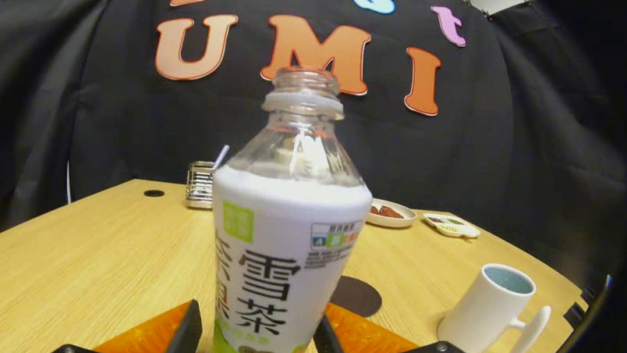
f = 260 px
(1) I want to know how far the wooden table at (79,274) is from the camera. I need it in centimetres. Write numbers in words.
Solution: seventeen centimetres
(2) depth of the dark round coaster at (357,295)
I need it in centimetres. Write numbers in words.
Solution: twenty-six centimetres
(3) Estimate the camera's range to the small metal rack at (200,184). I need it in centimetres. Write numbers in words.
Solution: fifty-one centimetres
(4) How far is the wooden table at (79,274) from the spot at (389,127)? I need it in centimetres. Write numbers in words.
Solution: ninety-two centimetres
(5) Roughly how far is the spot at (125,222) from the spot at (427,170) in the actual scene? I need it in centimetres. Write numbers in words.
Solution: ninety-seven centimetres
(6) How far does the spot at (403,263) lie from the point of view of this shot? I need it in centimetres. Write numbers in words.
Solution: thirty-seven centimetres
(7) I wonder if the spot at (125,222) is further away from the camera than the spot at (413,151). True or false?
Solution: false
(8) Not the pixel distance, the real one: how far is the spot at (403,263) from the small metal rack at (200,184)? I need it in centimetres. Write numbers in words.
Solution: forty-three centimetres
